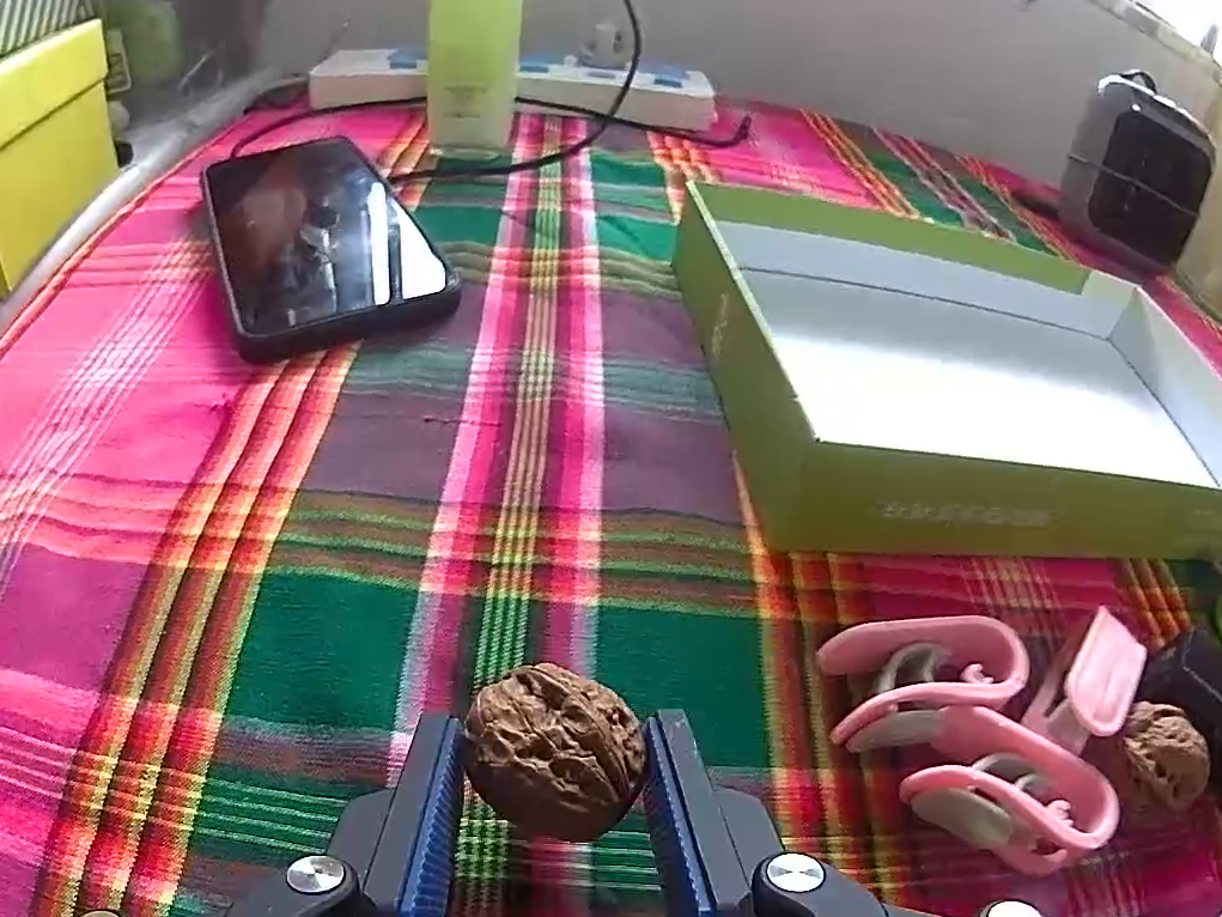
For someone behind the camera facing the same way, is the phone on their right-hand side? Format: JSON
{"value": "no"}
Which appears later when sweeping across the photo from right to left, the power strip or the phone? Format: JSON
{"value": "the phone"}
